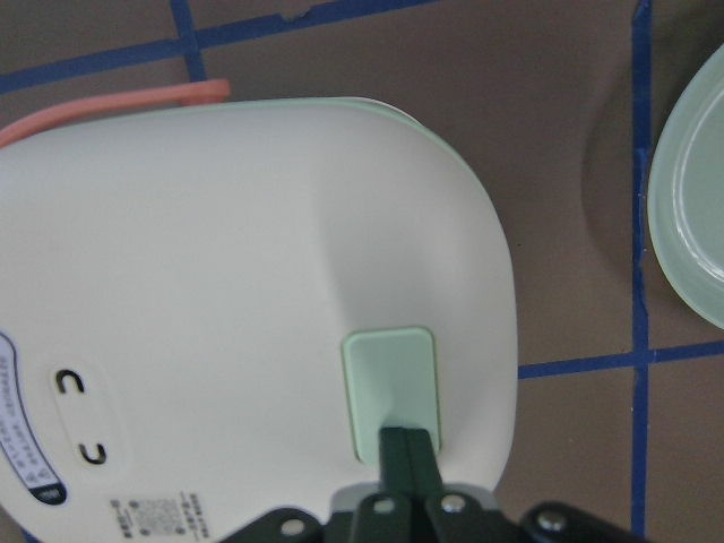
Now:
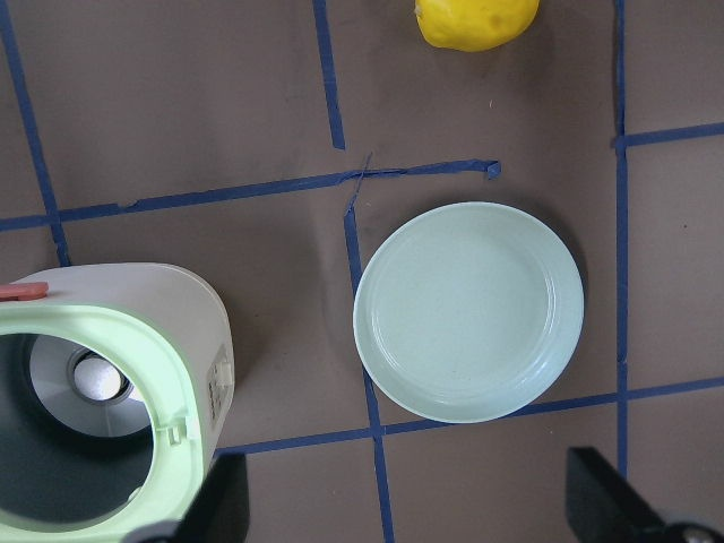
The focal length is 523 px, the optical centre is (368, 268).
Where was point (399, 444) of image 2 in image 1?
[673, 375]
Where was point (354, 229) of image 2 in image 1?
[648, 40]
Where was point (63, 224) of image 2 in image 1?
[204, 52]
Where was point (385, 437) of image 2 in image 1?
[653, 366]
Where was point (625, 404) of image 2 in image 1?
out of view
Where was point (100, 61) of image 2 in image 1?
out of view
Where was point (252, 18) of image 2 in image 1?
out of view
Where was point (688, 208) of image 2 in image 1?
out of view
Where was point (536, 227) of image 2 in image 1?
out of view
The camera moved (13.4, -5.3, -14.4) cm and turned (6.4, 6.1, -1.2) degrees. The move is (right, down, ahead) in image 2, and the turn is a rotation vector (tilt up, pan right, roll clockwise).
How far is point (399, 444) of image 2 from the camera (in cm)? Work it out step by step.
In image 1: (673, 375)
Lens distortion: small
With the camera's turn undone = (673, 375) rotated by (-6.4, -6.1, 1.2) degrees = (607, 436)
Parallax in x = 607 - 399 = 208 px
Pixels from centre = 607 - 368 = 239 px
Depth = (focal length * move right - pixels from centre * move ahead) / parallax = (523 * 13.4 - 239 * (-14.4)) / 208 = (7008.2 - (-3441.6)) / 208 = 10449.8 / 208 = 50.2 cm
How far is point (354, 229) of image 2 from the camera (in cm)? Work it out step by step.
In image 1: (648, 40)
Lens distortion: small
With the camera's turn undone = (648, 40) rotated by (-6.4, -6.1, 1.2) degrees = (574, 120)
Parallax in x = 574 - 354 = 220 px
Pixels from centre = 574 - 368 = 206 px
Depth = (focal length * move right - pixels from centre * move ahead) / parallax = (523 * 13.4 - 206 * (-14.4)) / 220 = (7008.2 - (-2966.4)) / 220 = 9974.6 / 220 = 45.3 cm
